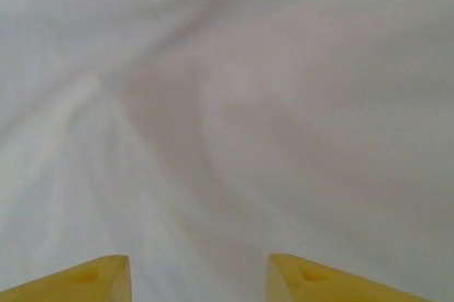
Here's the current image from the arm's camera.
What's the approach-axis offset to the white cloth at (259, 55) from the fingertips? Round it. 0.09 meters
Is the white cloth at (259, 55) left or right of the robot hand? right
